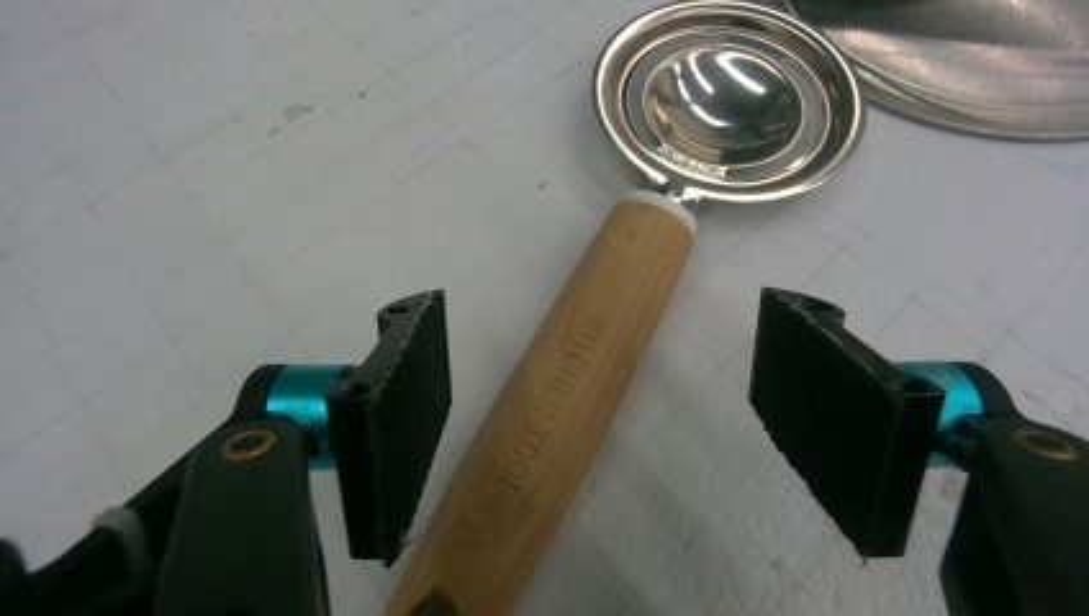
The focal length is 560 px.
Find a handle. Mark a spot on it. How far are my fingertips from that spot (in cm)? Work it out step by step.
Where the fingertips would meet: at (587, 340), depth ≈ 11.2 cm
Handle: at (527, 460), depth ≈ 10.5 cm
Forward = object depth - fingertip depth = 10.5 - 11.2 = -0.7 cm
Right of the fingertips ≈ -1.2 cm
Down from the fingertips ≈ 2.2 cm
Distance = √(forward² + right² + down²) = √((-0.7)² + (-1.2)² + 2.2²) = 2.6 cm
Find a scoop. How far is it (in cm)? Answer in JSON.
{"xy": [728, 98], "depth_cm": 15.5}
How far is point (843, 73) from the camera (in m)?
0.15
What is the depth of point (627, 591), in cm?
10.9
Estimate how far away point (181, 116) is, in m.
0.18
